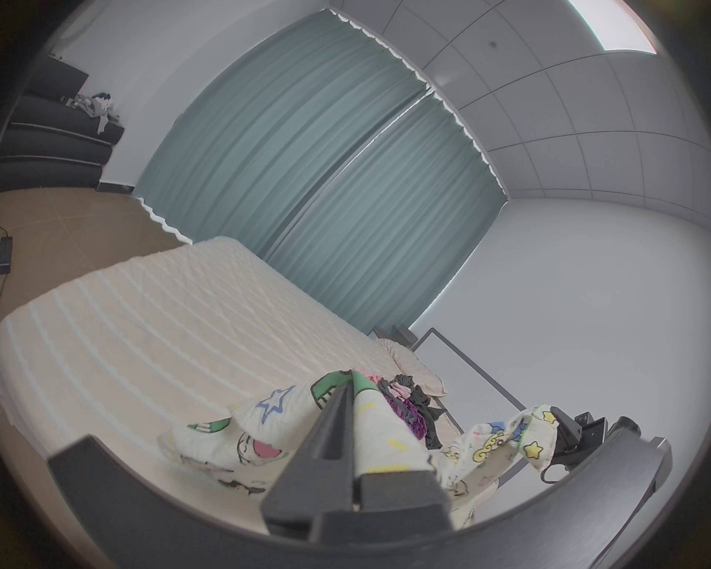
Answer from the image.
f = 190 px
### Length of the straight line joining the surface at (484, 383) and the surface at (224, 222)?
(A) 4.17m
(B) 11.08m
(C) 6.80m
(D) 2.56m
(D)

### Could you work out the distance between the surface at (386, 348) and the surface at (528, 243)?
(A) 1.84m
(B) 0.41m
(C) 0.87m
(A)

### Depth of the surface at (360, 192) from the viewer?
(A) 3.05m
(B) 5.57m
(C) 1.67m
(C)

### What's the range from the camera to the surface at (528, 243)?
(A) 1.55m
(B) 3.05m
(A)

### Tell me how far into the scene the surface at (386, 348) sits, measured from the camera.
(A) 0.98m
(B) 1.72m
(B)

